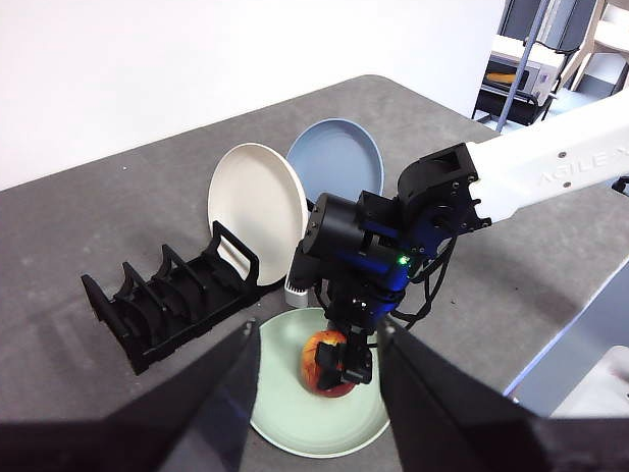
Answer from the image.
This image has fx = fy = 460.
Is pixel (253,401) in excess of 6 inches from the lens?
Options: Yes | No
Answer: No
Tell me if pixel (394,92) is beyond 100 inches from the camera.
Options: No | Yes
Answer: No
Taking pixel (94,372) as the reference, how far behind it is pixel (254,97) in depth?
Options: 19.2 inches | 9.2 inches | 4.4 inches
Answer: 19.2 inches
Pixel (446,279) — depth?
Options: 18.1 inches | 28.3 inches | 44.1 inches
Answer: 28.3 inches
